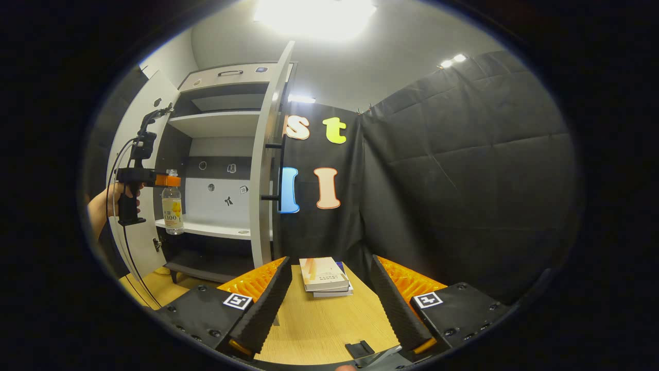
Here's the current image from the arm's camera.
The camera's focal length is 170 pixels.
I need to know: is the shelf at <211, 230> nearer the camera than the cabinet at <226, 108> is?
yep
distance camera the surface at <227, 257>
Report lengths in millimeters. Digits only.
594
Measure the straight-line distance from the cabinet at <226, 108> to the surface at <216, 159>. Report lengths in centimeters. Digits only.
30.0
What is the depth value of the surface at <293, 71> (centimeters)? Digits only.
47.3
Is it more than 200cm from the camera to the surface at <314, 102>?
nope
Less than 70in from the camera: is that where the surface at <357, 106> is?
yep
